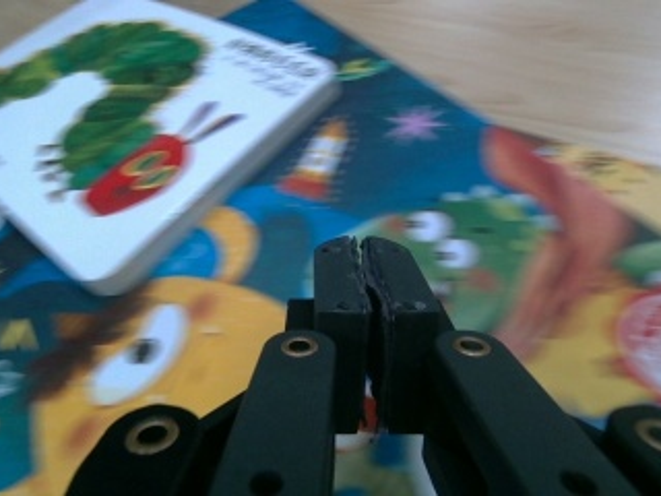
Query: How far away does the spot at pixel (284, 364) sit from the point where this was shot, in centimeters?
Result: 6.2 cm
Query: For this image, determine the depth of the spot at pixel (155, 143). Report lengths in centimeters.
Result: 17.8 cm
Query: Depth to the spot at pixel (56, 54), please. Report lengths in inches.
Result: 9.0 in
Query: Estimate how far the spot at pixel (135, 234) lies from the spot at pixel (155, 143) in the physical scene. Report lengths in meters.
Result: 0.045 m
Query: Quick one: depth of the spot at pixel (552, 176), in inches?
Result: 5.9 in
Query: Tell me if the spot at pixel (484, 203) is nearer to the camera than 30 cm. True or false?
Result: True
